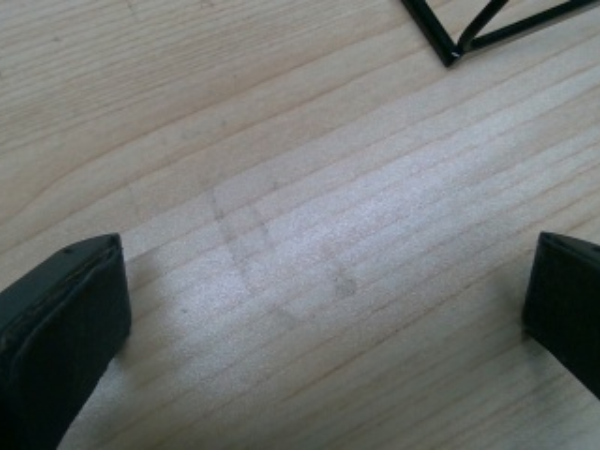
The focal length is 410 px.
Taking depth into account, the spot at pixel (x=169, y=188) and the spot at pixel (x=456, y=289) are 7.8 cm apart.
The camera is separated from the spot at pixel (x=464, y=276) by 10.3 cm.
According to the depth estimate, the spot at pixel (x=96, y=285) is 7.3 cm from the camera.
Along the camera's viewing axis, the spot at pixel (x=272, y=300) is 10.1 cm out.
